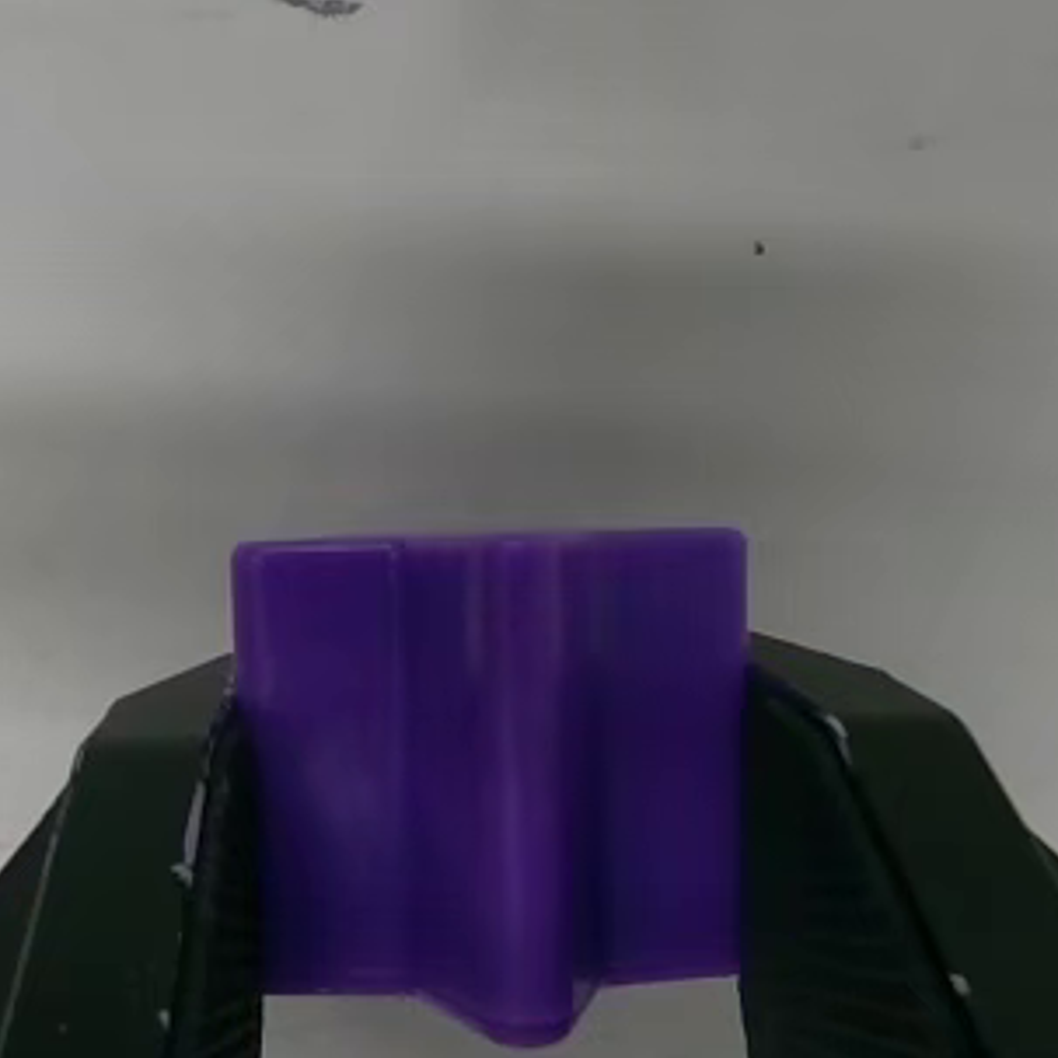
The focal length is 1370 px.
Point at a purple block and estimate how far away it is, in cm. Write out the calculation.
Position in the image: (494, 721)
Edge pixels: (490, 539), (490, 1035)
Size in pixels = 1035 − 539 = 496 px
Actual size ≈ 2.9 cm
Distance from the camera = focal length × actual size ÷ size in pixels = 1370 × 2.9 ÷ 496 = 8.0 cm
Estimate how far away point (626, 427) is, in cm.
10.2
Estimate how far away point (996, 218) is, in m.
0.102
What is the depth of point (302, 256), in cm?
10.2
